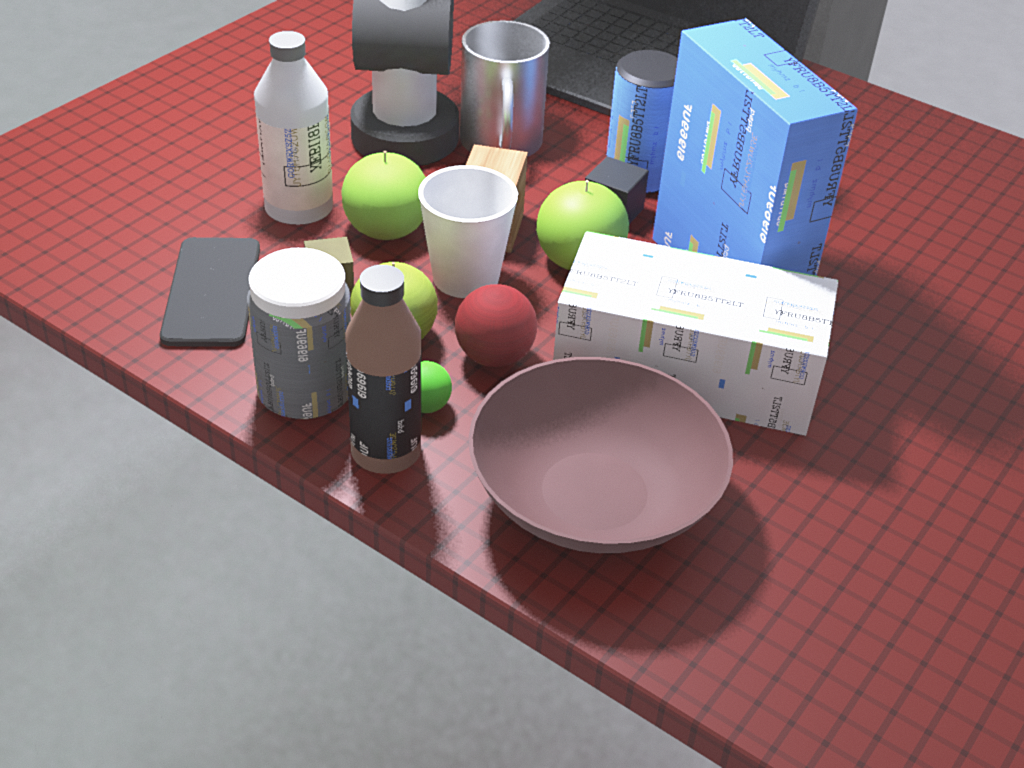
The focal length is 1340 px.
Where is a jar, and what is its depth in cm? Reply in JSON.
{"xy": [299, 332], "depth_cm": 97.6}
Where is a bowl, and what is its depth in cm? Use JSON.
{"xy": [600, 453], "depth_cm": 102.2}
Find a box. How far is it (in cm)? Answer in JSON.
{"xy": [703, 325], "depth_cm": 101.8}
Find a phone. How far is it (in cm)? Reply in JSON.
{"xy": [210, 292], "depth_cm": 113.9}
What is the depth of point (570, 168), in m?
1.32
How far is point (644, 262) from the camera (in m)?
1.07
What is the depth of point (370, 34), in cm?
122.8
